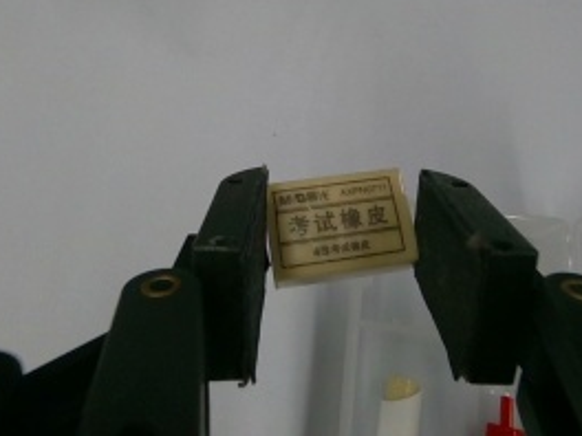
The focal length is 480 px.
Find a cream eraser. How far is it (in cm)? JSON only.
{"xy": [340, 227], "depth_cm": 8.9}
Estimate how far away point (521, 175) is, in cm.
19.0
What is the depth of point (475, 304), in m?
0.068
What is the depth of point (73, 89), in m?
0.194
